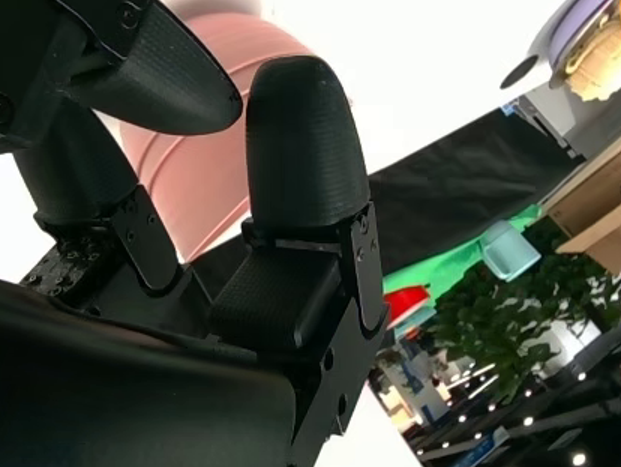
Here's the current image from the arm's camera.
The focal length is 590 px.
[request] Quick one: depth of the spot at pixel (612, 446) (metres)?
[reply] 4.024 m
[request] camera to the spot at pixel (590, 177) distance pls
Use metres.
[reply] 2.005 m
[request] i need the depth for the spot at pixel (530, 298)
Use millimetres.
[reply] 3860 mm
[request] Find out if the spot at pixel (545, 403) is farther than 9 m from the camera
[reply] no
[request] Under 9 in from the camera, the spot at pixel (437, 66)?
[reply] no
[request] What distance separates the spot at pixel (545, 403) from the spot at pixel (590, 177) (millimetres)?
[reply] 2785 mm
